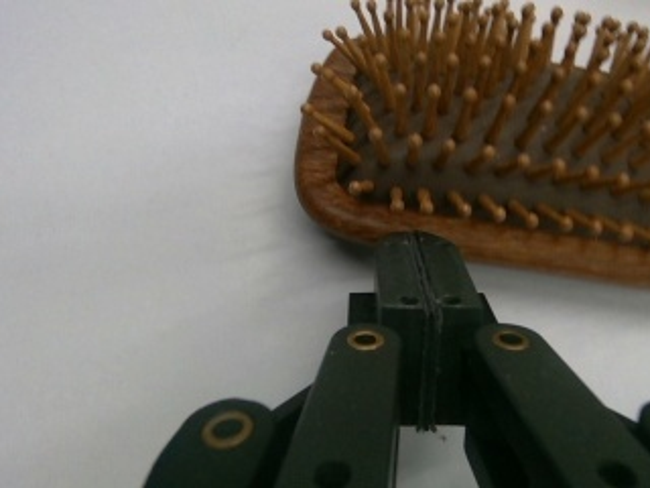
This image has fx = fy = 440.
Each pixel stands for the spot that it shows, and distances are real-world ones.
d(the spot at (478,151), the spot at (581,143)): 1 inch
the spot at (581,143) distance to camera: 4 inches
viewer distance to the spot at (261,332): 4 inches
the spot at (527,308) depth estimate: 4 inches
